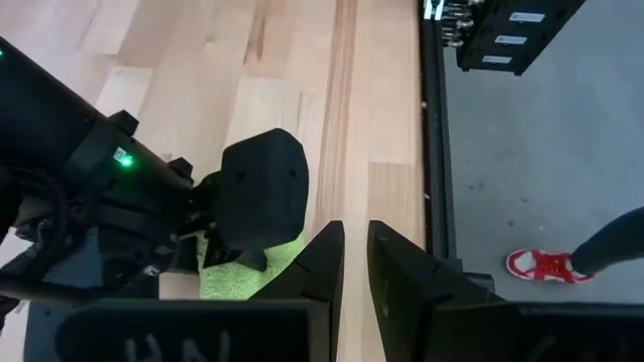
[request] So how far away from us is the spot at (94, 44) in this picture in cm? A rough figure will do. Don't use digits.
[reply] Thirty-six centimetres
[request] The spot at (455, 215) closer than the spot at (627, 164)?
[reply] Yes
[request] What's the straight distance from the spot at (455, 215) over to the spot at (378, 239) in cm? A rough figure will do. Don't use digits.
[reply] Twenty-three centimetres
[request] The spot at (1, 254) is how far from the camera in cm? A rough figure will do. Don't use digits.
[reply] Twenty-seven centimetres
[request] how far behind the spot at (378, 239), depth-wise, is the spot at (515, 195) in cm? A rough figure will do. Don't use digits.
[reply] One hundred seven centimetres
